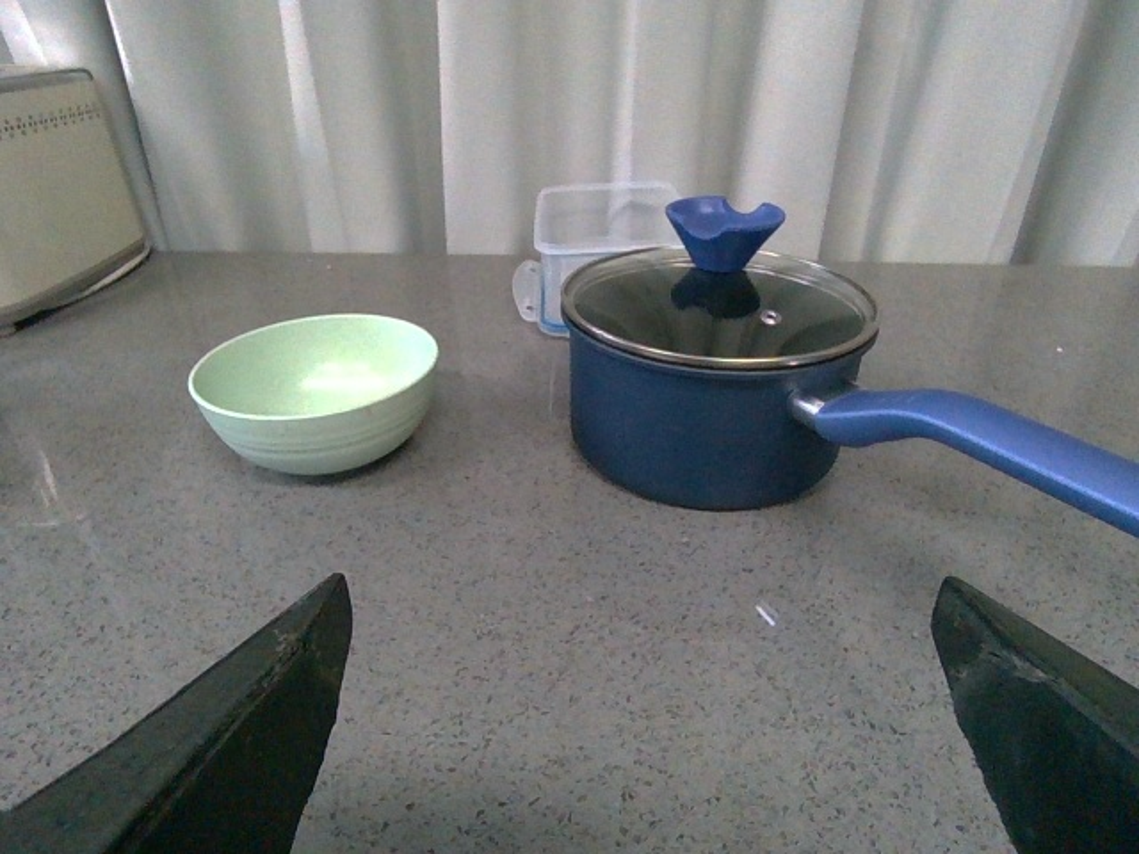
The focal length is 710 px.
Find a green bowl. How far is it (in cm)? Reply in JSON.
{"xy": [317, 388], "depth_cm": 44.9}
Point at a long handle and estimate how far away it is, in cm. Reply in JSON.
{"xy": [979, 452], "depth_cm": 25.7}
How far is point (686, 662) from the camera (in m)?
0.283
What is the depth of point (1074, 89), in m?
0.678
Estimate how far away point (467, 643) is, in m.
0.291
